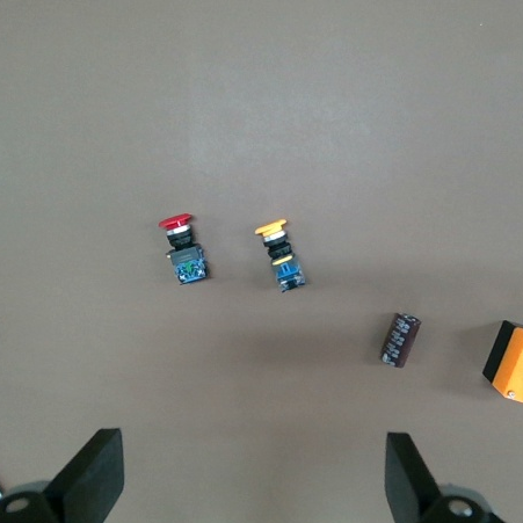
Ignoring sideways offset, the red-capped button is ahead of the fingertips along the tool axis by 35.9 cm.
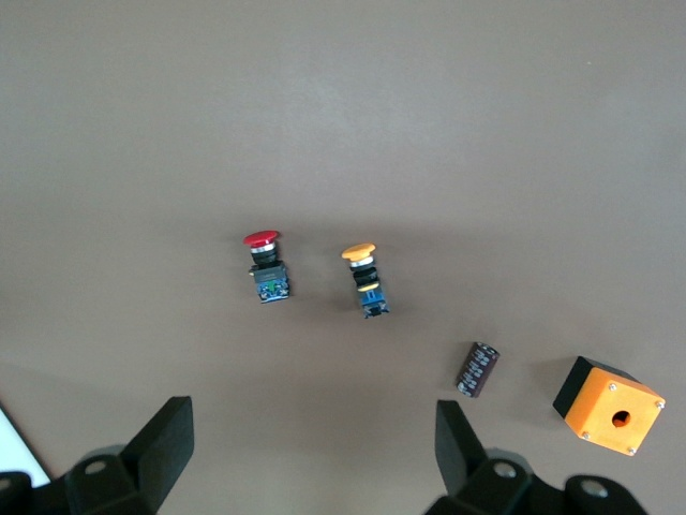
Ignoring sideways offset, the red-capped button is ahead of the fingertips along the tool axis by 30.4 cm.
